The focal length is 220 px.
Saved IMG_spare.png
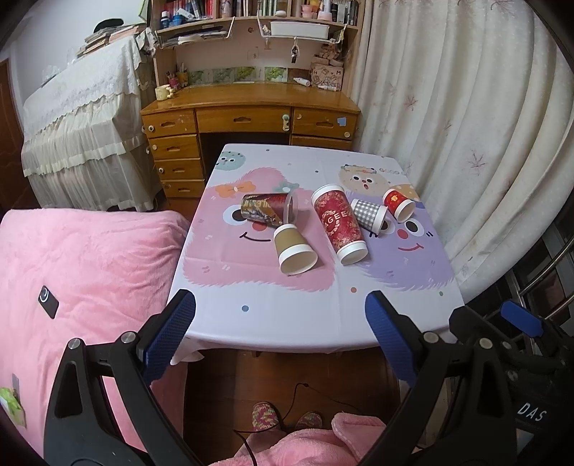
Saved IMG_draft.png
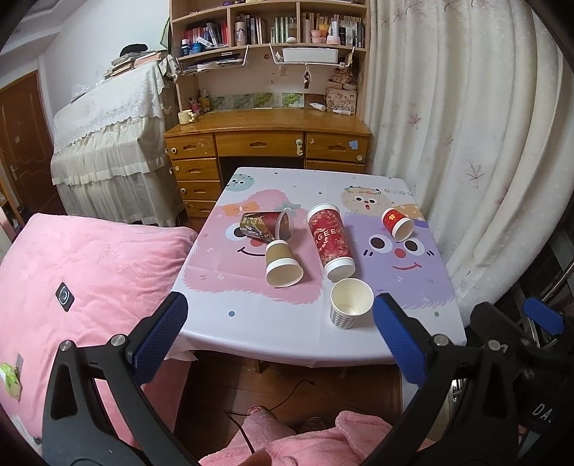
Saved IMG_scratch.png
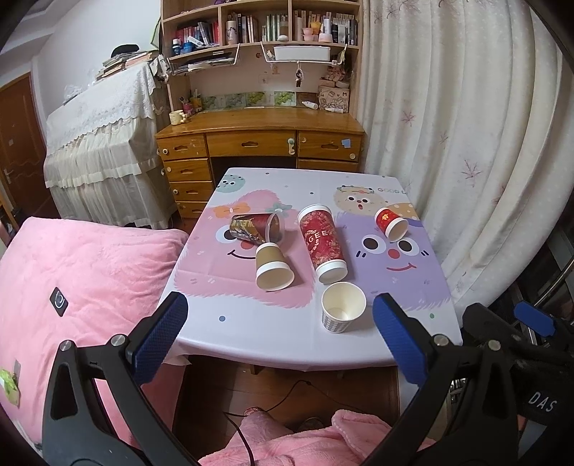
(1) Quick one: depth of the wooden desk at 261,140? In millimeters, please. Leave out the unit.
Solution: 1194
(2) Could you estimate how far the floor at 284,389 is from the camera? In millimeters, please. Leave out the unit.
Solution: 833
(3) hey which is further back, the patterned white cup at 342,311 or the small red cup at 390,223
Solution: small red cup
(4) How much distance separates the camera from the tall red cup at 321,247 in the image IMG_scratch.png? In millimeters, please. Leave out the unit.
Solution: 467
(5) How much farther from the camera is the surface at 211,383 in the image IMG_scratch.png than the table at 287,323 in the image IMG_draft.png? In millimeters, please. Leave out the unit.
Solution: 423
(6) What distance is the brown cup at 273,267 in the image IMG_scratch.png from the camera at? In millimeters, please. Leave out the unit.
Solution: 430
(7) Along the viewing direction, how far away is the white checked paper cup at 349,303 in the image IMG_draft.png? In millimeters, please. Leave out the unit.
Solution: 390
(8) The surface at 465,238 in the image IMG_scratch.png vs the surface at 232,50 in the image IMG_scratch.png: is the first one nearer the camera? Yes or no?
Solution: yes
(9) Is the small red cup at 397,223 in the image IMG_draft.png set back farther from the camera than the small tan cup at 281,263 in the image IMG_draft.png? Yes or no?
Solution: yes
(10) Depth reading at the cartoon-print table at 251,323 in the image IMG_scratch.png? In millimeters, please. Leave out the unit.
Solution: 412
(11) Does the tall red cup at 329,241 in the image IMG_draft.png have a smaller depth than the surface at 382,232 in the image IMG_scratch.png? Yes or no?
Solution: yes
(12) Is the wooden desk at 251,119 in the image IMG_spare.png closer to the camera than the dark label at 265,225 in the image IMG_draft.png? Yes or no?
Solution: no
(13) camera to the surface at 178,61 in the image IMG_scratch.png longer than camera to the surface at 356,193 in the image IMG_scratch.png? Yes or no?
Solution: yes
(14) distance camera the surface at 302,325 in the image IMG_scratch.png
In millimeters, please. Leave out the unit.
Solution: 407
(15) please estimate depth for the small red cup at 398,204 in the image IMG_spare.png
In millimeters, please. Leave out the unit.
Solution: 538
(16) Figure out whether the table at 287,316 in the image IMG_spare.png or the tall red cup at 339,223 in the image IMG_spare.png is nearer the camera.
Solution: table
